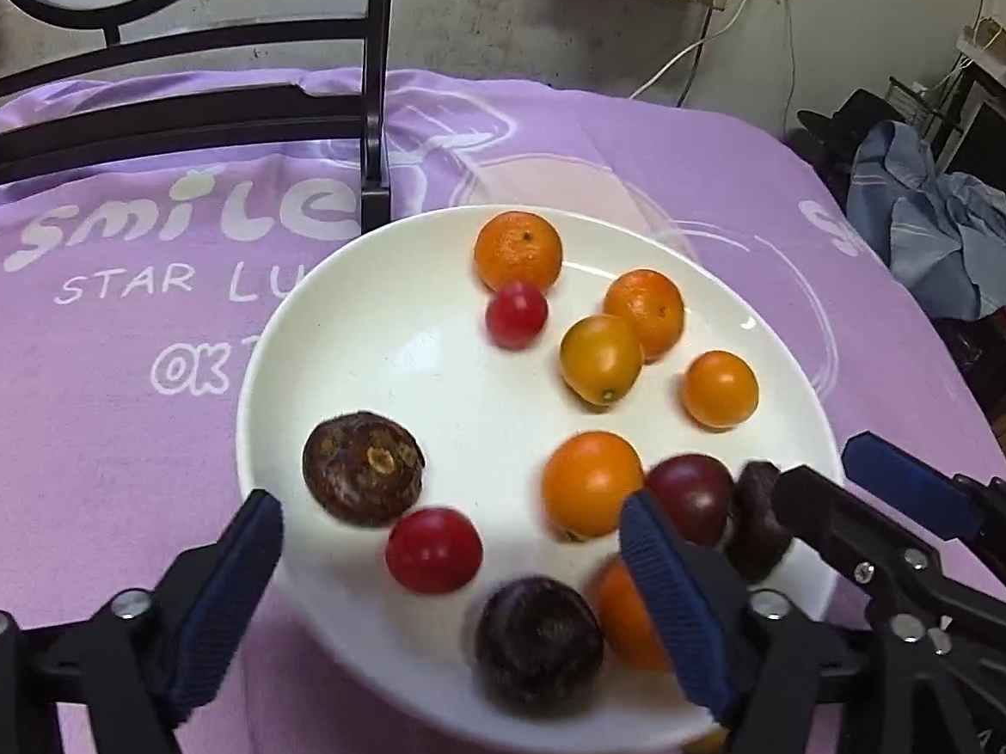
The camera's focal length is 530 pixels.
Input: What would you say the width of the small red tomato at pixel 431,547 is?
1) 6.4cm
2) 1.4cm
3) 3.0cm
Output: 3
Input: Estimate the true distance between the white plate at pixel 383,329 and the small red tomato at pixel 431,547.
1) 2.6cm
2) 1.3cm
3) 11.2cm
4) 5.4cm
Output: 3
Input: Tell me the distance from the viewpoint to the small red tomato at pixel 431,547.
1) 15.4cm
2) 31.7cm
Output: 1
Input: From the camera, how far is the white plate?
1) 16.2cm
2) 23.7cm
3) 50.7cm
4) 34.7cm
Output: 2
